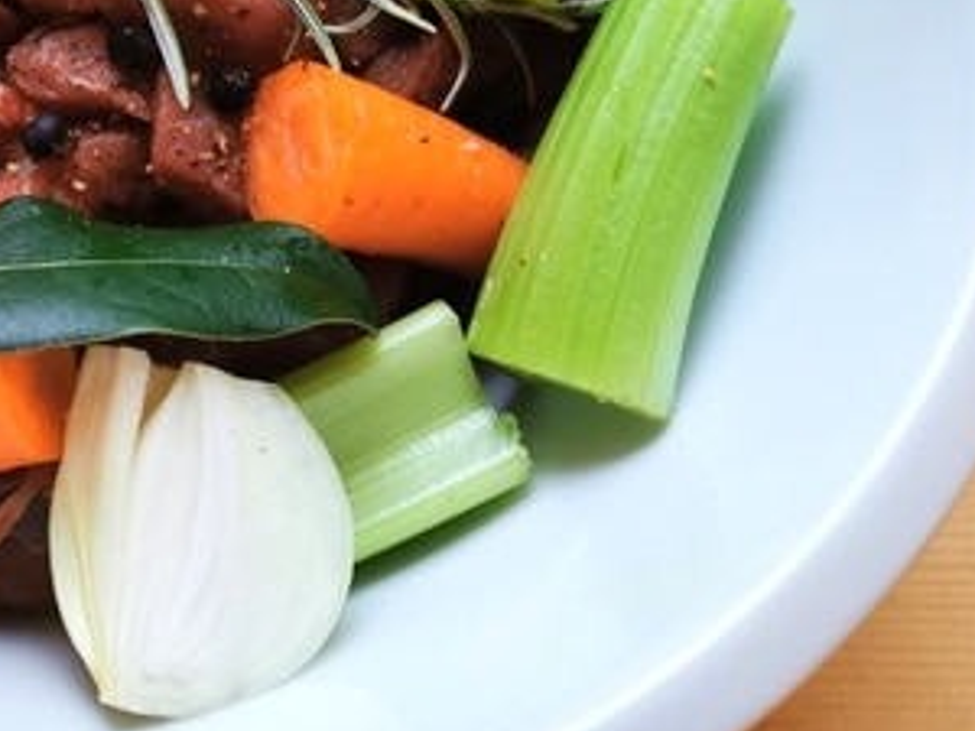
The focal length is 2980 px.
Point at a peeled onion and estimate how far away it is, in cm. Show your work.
Pixel: (193, 534)
Opposite edges: (167, 368), (222, 703)
Size in the image = √((222 - 167)² + (703 - 368)²) = 339 px
Physical size ≈ 4.5 cm
Depth = focal length · physical size / size in the image = 2980 · 4.5 / 339 = 39.6 cm
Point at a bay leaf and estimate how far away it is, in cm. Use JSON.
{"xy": [73, 284], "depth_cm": 39.8}
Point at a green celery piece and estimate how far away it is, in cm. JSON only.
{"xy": [632, 183], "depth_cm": 40.5}
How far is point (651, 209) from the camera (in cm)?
40.4
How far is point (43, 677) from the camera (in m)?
0.412
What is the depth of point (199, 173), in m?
0.419
